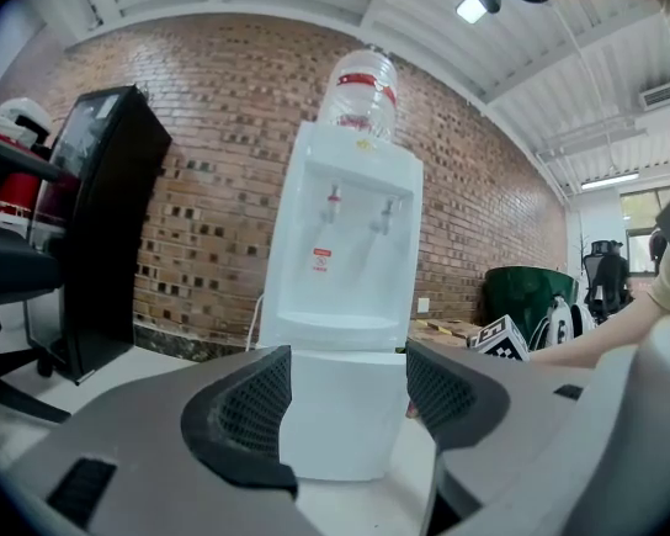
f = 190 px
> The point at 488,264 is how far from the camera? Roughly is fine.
about 1289 millimeters
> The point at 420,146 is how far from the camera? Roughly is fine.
about 1061 millimeters
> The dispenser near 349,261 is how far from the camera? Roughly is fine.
about 375 millimeters
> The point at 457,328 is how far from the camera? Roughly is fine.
about 900 millimeters
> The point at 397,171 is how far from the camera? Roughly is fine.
about 362 millimeters
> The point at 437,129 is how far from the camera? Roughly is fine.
about 1105 millimeters
